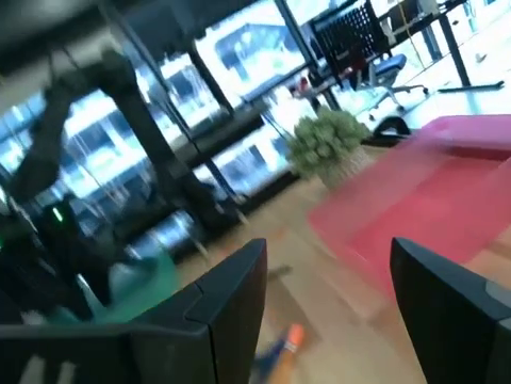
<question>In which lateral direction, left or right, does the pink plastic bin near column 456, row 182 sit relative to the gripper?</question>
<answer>It's right for the pink plastic bin.</answer>
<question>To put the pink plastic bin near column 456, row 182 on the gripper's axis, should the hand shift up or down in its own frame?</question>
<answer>Go down.</answer>
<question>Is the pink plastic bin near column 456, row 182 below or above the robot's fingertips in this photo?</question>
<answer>In the photo, the pink plastic bin near column 456, row 182 is above the robot's fingertips.</answer>
